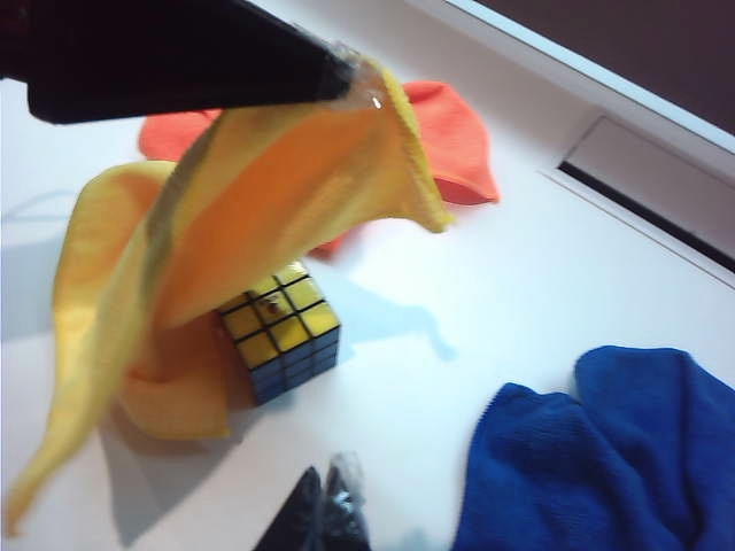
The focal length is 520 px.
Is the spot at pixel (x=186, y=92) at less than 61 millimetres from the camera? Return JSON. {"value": false}
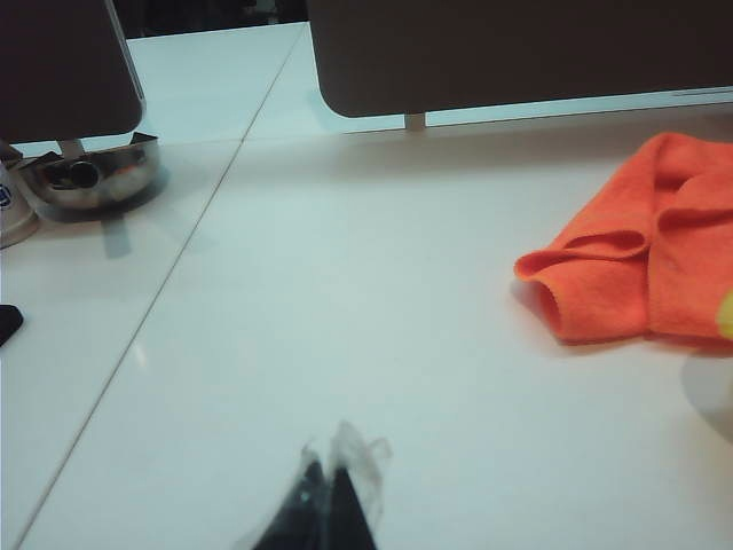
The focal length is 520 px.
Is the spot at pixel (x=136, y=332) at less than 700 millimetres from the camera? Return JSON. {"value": true}
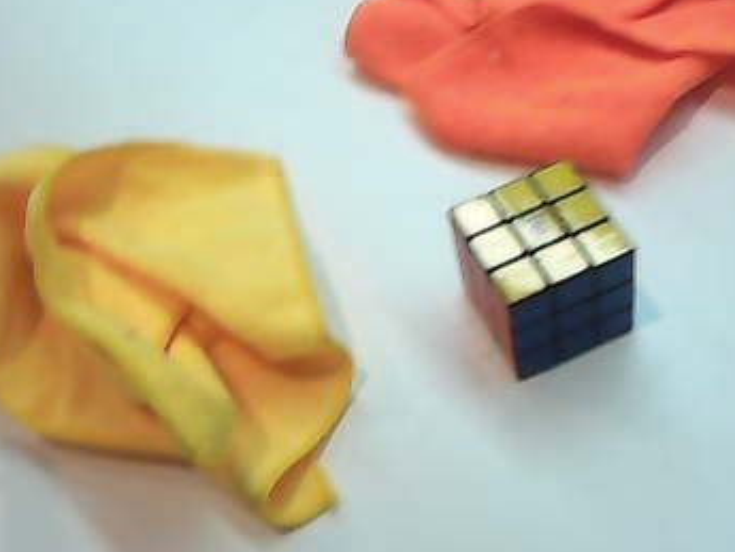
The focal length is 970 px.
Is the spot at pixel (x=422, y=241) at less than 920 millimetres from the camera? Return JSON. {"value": true}
